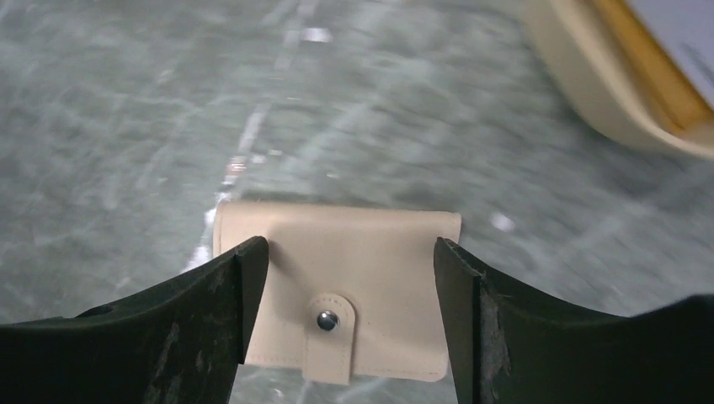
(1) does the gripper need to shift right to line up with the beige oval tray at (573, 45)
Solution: yes
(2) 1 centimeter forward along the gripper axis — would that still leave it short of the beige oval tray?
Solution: yes
